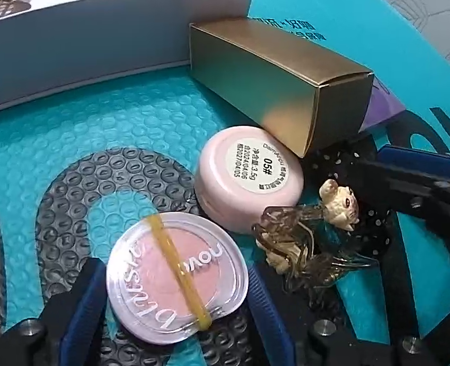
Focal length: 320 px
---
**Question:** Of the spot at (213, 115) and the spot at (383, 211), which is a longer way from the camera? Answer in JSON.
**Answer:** {"answer": "spot at (213, 115)"}

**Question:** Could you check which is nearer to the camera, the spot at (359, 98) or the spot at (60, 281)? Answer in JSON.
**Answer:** {"answer": "spot at (60, 281)"}

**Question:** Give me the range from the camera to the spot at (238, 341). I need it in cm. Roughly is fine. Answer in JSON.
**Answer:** {"answer_cm": 12}

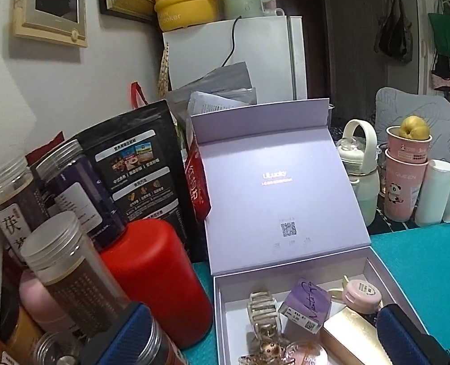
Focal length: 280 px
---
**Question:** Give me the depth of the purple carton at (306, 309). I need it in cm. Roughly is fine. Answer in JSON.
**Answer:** {"answer_cm": 27}

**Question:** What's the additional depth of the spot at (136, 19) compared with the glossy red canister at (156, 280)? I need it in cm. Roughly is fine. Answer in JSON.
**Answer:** {"answer_cm": 56}

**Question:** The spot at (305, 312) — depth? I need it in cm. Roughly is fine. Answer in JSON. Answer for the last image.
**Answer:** {"answer_cm": 26}

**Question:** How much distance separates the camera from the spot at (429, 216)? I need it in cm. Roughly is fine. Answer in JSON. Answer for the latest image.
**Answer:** {"answer_cm": 42}

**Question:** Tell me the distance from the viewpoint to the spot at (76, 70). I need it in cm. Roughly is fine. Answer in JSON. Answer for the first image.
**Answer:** {"answer_cm": 16}

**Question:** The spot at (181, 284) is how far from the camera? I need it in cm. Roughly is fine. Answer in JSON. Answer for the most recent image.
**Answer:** {"answer_cm": 28}

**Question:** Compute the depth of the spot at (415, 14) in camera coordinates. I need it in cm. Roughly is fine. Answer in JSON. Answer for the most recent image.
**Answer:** {"answer_cm": 137}

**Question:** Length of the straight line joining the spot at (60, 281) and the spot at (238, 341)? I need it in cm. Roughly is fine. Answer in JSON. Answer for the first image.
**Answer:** {"answer_cm": 8}

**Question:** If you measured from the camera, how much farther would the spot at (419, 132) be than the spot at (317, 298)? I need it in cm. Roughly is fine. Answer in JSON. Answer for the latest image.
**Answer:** {"answer_cm": 7}

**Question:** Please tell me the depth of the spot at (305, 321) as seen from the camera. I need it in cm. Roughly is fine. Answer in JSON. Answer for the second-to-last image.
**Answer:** {"answer_cm": 8}

